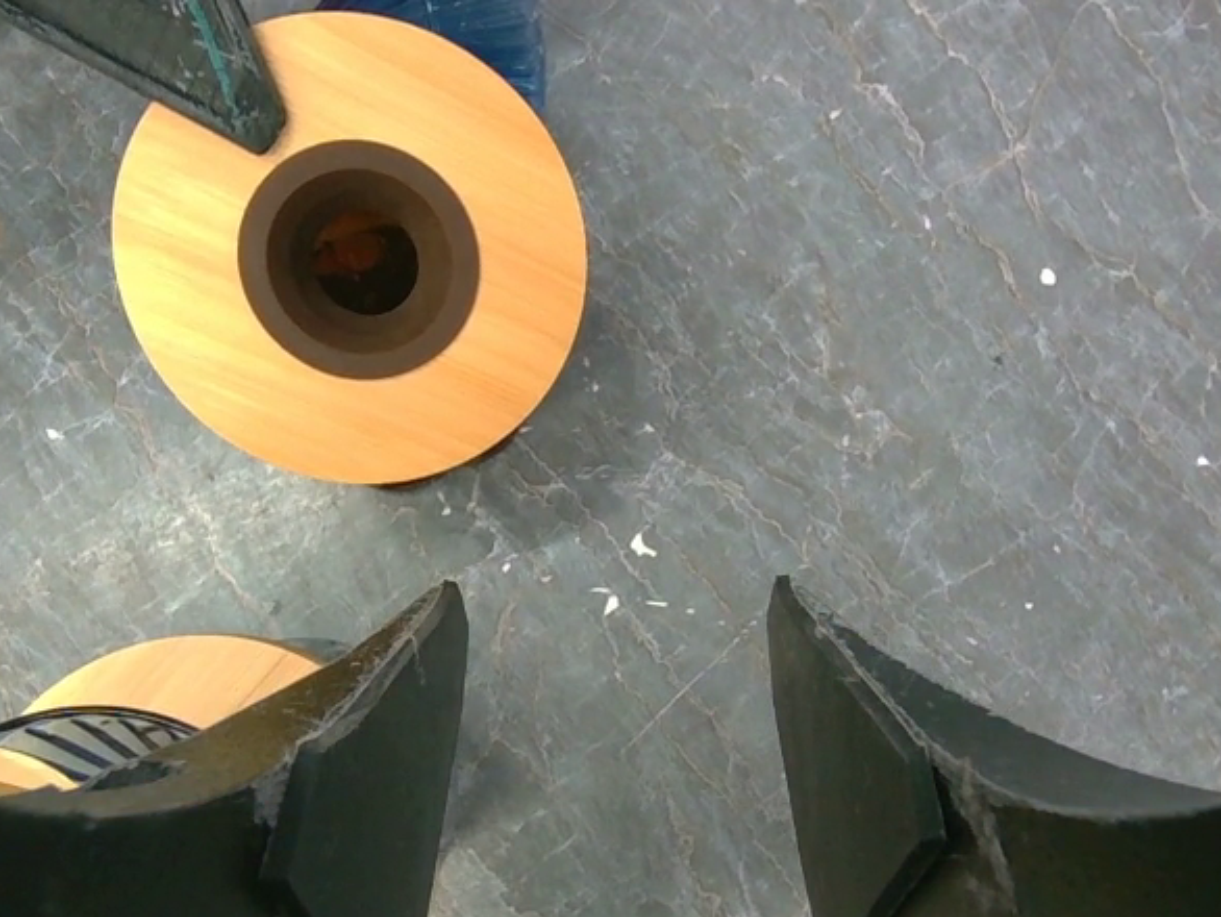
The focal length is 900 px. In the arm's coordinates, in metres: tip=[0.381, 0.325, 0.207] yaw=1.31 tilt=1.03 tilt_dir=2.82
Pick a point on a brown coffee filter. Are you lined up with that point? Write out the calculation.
Brown coffee filter: pixel (353, 269)
Going straight down, the gripper lands at: (579, 618)
Error right in the image ≈ -0.069 m
Error up in the image ≈ 0.099 m
Image right, in the arm's axes = (cos(yaw), sin(yaw)) = (cos(1.31), sin(1.31)) = (0.258, 0.966)
Image up, in the arm's axes = (-sin(yaw), cos(yaw)) = (-0.966, 0.258)
Move = error right × image right + error up × image up = -0.069 × (0.258, 0.966) + 0.099 × (-0.966, 0.258) = (-0.113, -0.041) m
Goal = tip + move = (0.381, 0.325) + (-0.113, -0.041) = (0.268, 0.284) m
Distance to move = √((-0.113)² + (-0.041)²) = 0.120 m
Lined up (within 0.02 m)? 0.120 ≥ 0.02, so no
